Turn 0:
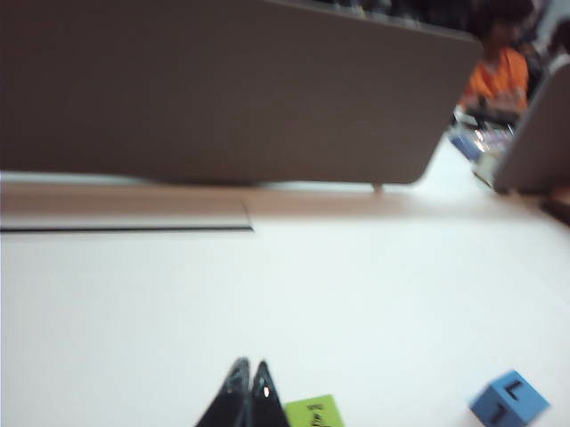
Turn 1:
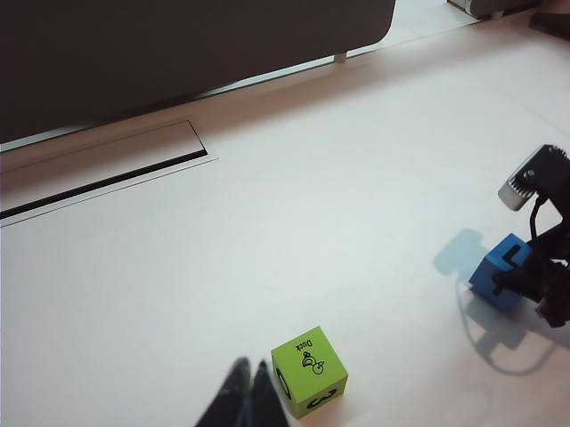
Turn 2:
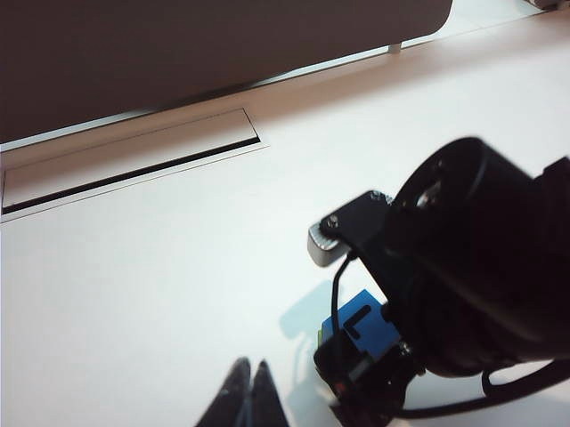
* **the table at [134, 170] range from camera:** 602 millimeters
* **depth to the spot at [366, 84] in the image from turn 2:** 717 millimeters
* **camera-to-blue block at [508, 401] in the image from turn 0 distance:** 439 millimeters
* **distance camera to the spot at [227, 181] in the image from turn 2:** 581 millimeters
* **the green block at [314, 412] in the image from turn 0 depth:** 382 millimeters
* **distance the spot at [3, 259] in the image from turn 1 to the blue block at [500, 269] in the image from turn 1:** 565 millimeters
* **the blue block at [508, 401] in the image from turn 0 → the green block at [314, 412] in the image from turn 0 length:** 220 millimeters
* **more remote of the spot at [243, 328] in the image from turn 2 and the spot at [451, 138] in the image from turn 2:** the spot at [451, 138] in the image from turn 2
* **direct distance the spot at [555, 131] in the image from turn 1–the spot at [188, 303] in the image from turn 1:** 617 millimeters
